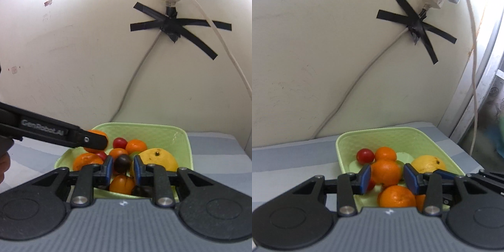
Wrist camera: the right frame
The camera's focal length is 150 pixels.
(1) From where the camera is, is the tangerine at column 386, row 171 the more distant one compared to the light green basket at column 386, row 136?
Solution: no
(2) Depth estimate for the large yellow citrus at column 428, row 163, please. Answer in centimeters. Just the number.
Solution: 18.7
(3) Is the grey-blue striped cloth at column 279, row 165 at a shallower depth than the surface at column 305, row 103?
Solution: yes
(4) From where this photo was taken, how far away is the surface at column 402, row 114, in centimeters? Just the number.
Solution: 36.6
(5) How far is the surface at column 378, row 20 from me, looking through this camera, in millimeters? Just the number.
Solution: 199
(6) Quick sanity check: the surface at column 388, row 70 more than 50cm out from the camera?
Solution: no
